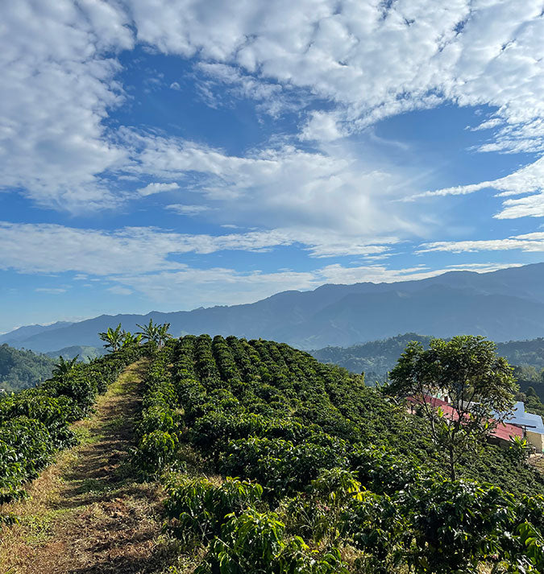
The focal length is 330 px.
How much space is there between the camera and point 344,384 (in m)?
36.0

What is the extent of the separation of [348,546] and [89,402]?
16.3m

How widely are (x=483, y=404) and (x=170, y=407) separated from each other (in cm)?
1442

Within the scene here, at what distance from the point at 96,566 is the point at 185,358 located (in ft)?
91.0

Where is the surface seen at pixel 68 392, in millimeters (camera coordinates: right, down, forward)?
(-10933, 5661, 17875)

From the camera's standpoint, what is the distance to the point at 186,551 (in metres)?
6.55

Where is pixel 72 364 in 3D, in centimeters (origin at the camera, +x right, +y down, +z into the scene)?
(-1683, 652, 2808)

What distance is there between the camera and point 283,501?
7.96m

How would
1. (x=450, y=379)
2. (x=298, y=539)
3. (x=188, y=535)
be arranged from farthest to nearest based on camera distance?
(x=450, y=379)
(x=188, y=535)
(x=298, y=539)

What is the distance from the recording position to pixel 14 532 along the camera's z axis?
7.02 m

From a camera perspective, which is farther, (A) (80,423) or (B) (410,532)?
(A) (80,423)

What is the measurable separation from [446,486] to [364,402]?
27303 millimetres

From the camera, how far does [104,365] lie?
26984 millimetres

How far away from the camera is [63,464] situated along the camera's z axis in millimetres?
11641

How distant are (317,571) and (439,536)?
215 centimetres

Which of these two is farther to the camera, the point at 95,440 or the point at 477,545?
the point at 95,440

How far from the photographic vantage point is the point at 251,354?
40.4 m

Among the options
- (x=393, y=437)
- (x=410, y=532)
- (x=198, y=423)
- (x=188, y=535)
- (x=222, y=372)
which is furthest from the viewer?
(x=222, y=372)

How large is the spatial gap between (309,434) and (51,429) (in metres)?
9.39

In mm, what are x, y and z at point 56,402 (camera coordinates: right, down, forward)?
(-9142, 4912, 14109)

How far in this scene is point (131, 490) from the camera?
9.51 m

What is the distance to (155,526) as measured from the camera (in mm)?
7543
